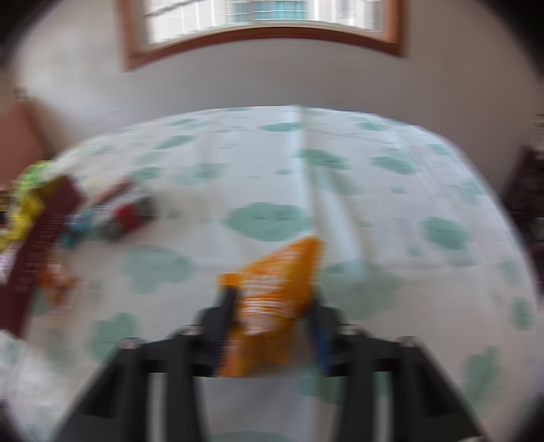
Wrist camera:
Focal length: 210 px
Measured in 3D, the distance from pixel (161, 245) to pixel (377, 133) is 374 mm.
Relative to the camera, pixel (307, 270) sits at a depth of 97 mm.
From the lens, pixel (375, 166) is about 229 mm away.
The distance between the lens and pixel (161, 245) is 159 mm.
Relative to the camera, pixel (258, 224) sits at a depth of 170 mm.
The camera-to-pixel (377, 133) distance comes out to 306 mm.
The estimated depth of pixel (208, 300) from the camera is 128 mm.
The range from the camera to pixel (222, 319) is 80 mm.
